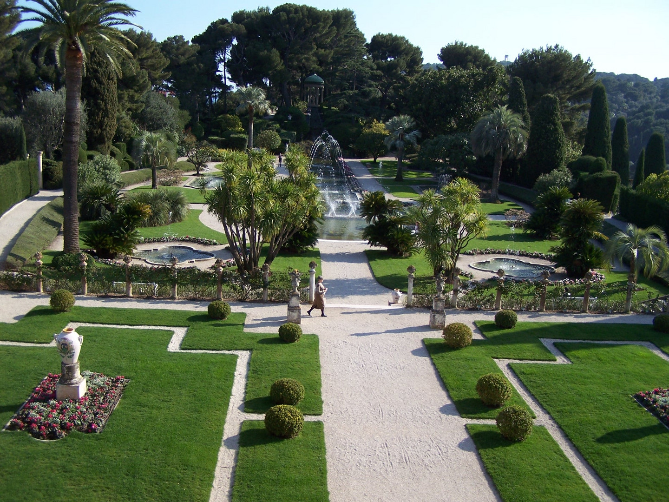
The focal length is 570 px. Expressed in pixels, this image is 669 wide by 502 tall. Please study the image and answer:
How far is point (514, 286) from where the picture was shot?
21.8 m

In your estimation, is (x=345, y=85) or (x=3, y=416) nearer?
(x=3, y=416)

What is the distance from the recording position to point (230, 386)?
14609 mm

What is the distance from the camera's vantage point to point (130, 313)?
1922 centimetres

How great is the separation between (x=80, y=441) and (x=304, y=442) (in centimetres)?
463

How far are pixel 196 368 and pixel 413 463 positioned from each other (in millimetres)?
6602

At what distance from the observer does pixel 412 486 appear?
1106 cm

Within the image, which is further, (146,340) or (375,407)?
(146,340)

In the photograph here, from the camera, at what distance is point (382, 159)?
238ft

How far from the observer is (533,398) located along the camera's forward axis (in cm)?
1486

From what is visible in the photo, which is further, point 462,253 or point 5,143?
point 5,143

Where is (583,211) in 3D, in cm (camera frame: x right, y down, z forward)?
(1124, -179, 2597)

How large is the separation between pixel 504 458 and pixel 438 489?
186 cm

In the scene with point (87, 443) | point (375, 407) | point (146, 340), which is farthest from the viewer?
point (146, 340)

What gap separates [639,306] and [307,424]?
15.0 m

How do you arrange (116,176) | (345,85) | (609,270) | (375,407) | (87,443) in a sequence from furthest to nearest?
(345,85) → (116,176) → (609,270) → (375,407) → (87,443)

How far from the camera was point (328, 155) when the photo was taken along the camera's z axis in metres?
70.7

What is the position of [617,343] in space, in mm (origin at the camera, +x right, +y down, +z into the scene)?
(9135, 2995, 18578)

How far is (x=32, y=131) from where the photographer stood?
43.2 meters

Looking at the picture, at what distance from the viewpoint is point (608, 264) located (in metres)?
23.9

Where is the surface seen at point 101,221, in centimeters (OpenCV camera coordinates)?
(-1074, -134, 2650)

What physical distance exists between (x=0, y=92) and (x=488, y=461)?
1895 inches

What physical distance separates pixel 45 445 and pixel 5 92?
43.9 meters
